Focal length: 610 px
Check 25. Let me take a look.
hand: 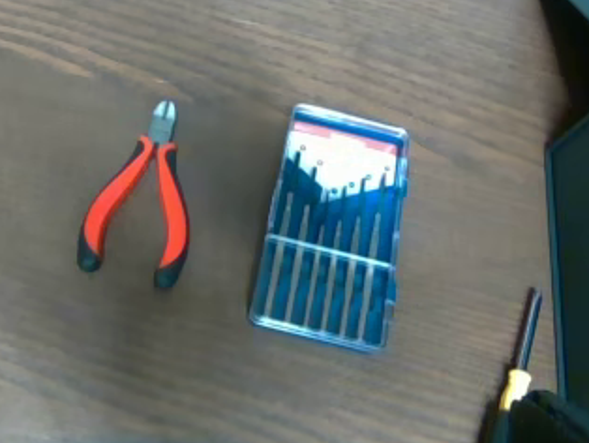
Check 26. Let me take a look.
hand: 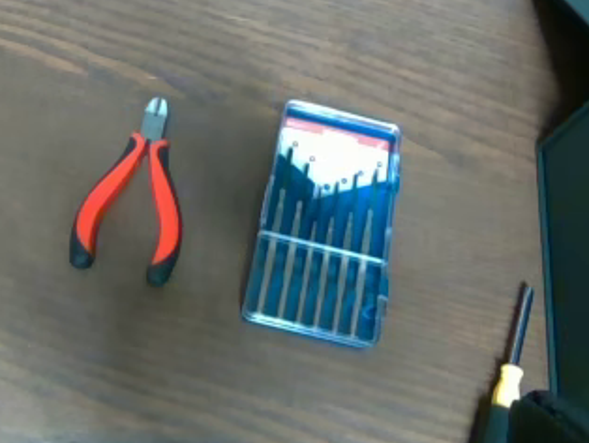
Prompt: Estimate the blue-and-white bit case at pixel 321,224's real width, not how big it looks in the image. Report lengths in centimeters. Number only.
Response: 7.3

